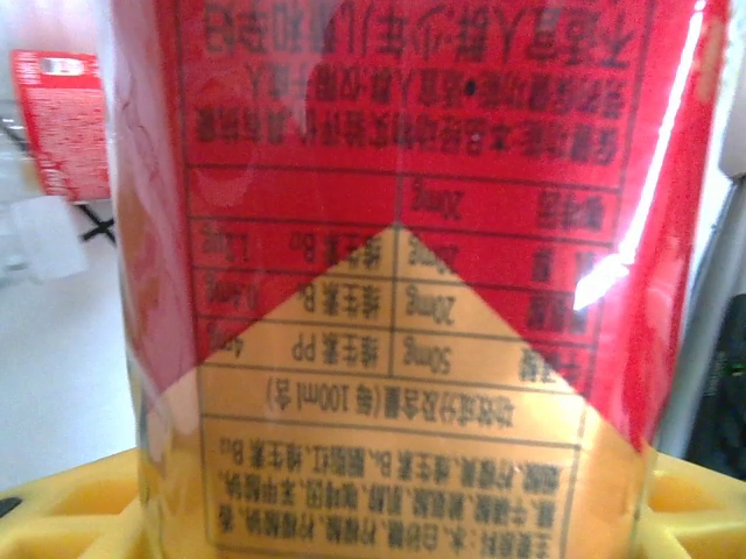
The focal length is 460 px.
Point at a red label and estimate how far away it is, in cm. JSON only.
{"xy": [61, 93], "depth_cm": 17.3}
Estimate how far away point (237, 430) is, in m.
0.052
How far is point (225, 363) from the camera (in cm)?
5.3
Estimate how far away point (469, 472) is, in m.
0.050
